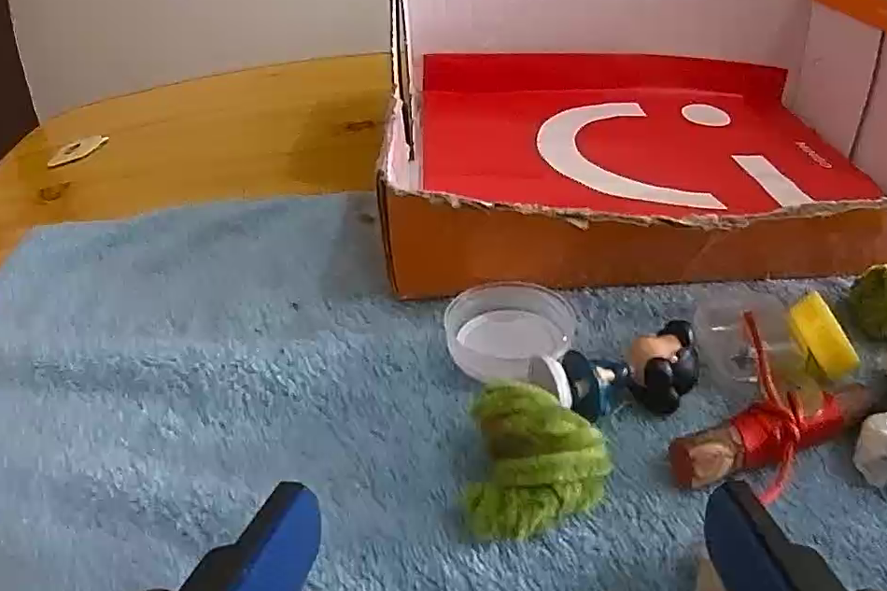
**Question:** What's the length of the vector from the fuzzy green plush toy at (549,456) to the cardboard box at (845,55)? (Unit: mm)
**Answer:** 338 mm

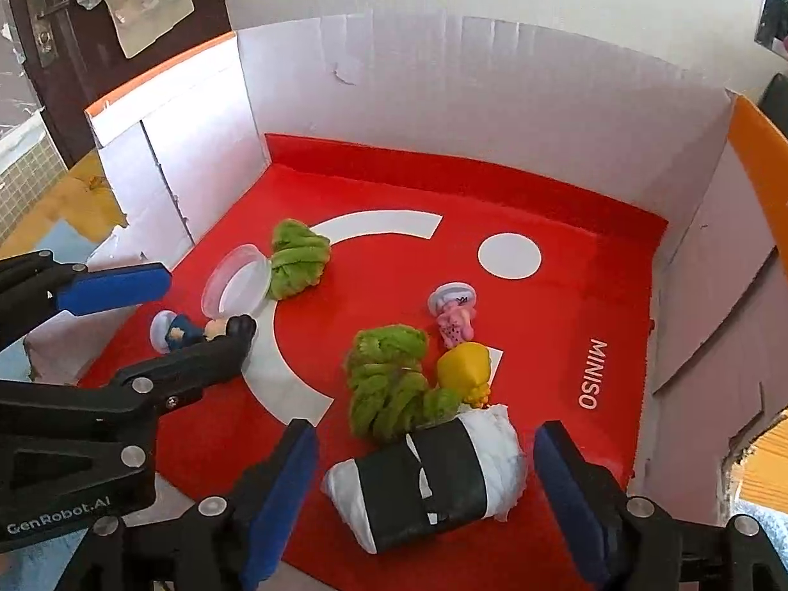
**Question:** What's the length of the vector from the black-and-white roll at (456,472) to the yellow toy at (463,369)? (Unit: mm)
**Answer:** 40 mm

